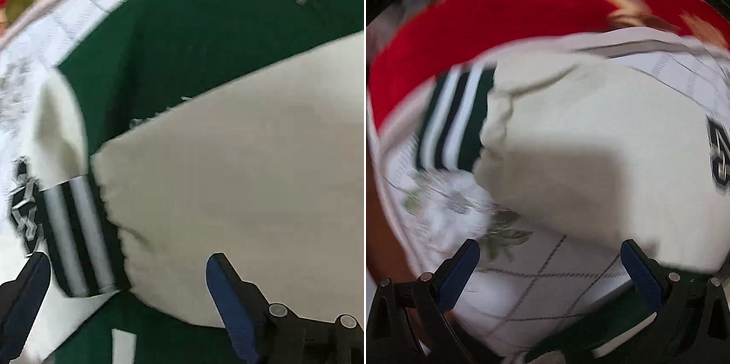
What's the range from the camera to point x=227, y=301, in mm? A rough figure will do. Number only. 88
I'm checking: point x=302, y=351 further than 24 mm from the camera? Yes.
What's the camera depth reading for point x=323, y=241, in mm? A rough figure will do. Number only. 121
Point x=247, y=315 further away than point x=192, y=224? No.
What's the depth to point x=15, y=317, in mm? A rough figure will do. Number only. 62
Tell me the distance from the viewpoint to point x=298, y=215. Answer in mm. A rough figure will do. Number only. 128
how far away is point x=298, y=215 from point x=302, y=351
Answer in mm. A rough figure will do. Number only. 84
